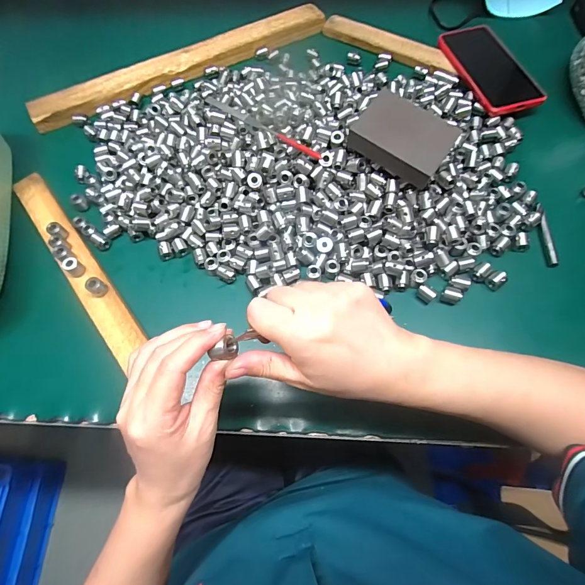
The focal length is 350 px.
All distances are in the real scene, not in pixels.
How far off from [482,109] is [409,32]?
0.228 m

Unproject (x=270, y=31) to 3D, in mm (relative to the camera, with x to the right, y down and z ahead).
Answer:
(-34, -395, 533)

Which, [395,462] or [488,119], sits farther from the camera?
[395,462]

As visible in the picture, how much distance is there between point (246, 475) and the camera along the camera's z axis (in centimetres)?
48.3

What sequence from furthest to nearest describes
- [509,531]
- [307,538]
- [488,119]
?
[488,119] → [307,538] → [509,531]

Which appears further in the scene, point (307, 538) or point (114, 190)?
point (114, 190)

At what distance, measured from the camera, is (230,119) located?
1.411ft

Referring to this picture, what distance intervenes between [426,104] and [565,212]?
0.883 feet

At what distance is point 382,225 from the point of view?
0.376m

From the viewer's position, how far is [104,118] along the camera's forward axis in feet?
1.604

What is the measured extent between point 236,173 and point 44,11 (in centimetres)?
78.3

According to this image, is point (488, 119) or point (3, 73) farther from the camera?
point (3, 73)

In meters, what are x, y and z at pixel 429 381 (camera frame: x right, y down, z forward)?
(0.095, 0.062, 0.245)

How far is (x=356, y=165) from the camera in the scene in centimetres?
38.2

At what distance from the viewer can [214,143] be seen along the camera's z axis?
420 mm

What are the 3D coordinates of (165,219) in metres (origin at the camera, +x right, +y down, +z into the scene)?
(-0.147, -0.084, 0.405)

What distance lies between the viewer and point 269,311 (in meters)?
0.238

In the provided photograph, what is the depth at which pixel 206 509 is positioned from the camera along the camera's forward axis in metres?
0.443

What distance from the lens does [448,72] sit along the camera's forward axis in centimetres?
48.7

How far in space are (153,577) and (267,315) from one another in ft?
0.688

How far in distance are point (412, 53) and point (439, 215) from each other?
27.9 cm

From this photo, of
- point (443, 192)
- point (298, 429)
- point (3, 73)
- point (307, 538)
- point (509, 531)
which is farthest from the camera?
point (3, 73)

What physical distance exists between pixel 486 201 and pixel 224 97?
0.347 m
